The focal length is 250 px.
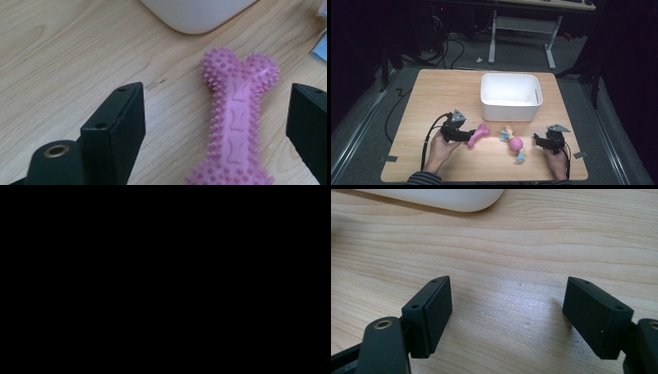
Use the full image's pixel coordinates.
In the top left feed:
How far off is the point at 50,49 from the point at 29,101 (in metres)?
0.048

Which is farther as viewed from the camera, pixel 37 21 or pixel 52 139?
pixel 37 21

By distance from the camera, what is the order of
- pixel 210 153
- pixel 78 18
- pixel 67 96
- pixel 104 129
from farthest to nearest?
pixel 78 18 > pixel 67 96 > pixel 210 153 > pixel 104 129

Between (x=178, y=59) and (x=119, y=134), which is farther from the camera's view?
(x=178, y=59)

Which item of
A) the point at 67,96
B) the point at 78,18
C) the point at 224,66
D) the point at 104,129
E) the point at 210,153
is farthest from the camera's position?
the point at 78,18

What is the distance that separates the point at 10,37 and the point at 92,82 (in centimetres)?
9.1

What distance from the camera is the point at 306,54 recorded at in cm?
20.9

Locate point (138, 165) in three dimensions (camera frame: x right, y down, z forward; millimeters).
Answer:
(-17, 51, 181)

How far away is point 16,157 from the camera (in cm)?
19.0

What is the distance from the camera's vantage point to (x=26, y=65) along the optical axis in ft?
0.729

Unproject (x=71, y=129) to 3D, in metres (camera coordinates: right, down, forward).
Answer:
(-0.066, 0.027, 0.196)

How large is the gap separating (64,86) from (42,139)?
0.044 metres

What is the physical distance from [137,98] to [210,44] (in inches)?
5.62

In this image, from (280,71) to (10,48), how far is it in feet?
0.756

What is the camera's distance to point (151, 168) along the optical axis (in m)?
0.180

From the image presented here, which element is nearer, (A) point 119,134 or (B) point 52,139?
(A) point 119,134

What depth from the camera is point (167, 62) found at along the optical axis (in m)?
0.215

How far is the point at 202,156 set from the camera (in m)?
0.180

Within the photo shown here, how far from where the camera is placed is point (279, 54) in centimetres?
21.1

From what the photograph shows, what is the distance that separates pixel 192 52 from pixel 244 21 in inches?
2.39

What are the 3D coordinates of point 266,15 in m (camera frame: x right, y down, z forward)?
(0.099, -0.073, 0.230)

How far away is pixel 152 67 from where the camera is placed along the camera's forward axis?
21.4 cm

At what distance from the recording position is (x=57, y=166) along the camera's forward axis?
65 millimetres
